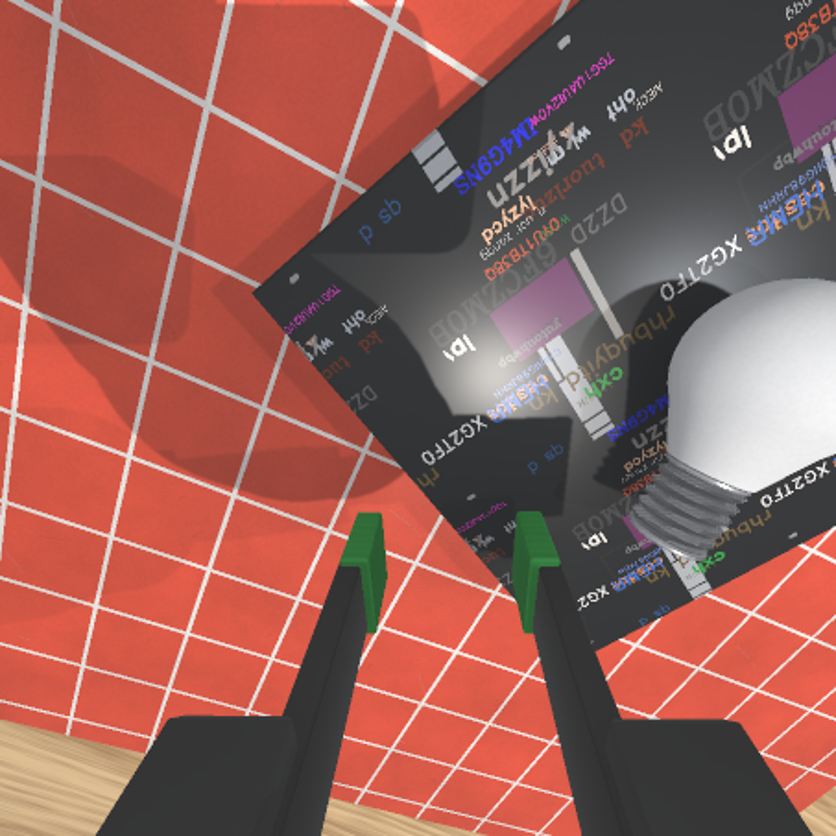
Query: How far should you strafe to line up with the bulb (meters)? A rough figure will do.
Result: 0.05 to the right
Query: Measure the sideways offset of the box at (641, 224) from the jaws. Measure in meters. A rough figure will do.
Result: 0.04 to the right
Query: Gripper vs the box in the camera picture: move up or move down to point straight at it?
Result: up
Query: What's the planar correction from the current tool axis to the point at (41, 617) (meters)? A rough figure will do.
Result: 0.16 to the left / 0.06 down
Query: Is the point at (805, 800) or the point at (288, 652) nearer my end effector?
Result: point at (288, 652)
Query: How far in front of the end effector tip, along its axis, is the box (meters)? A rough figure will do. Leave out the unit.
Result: 0.01
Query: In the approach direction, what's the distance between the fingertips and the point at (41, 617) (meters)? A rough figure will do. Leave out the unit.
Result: 0.04
